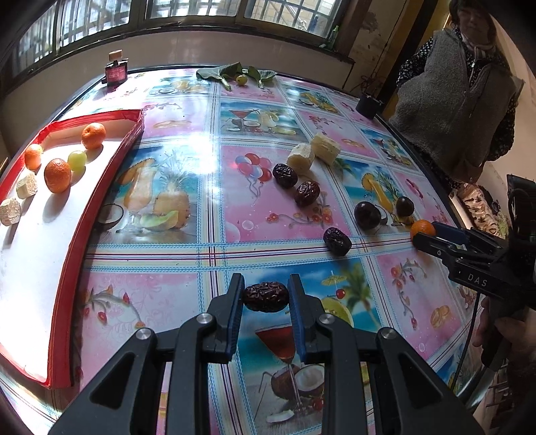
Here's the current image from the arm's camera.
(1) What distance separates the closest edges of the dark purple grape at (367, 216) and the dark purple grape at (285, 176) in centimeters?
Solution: 6.6 cm
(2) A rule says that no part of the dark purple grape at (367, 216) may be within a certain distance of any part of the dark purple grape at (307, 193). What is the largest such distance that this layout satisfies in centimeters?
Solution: 4.2 cm
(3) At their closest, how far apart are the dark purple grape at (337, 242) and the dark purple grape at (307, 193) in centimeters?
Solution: 3.2 cm
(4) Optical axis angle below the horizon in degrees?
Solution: 51 degrees
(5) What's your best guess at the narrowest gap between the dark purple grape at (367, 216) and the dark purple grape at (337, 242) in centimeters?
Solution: 4.1 cm
